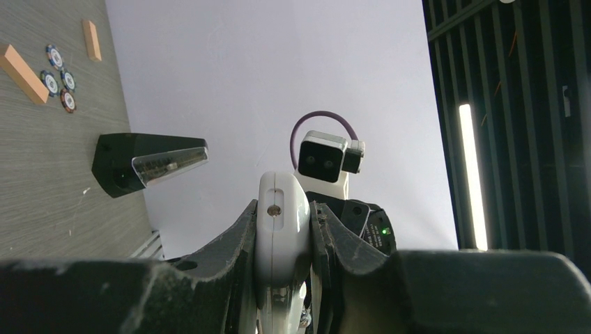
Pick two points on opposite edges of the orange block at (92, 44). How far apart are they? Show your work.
Actual span ≈ 8.1 cm
Opposite edges: (88, 20), (95, 60)
Span in pixels = √((95 − 88)² + (60 − 20)²) = 41 px
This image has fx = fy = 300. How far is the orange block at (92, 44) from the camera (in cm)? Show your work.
Depth = focal length × actual span ÷ span in pixels = 300 × 8.1 ÷ 41 = 59.3 cm
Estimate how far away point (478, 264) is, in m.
0.035
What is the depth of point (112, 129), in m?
0.656
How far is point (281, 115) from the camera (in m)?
0.879
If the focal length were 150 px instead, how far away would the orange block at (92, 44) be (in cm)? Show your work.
Depth = focal length × actual span ÷ span in pixels = 150 × 8.1 ÷ 41 = 29.6 cm
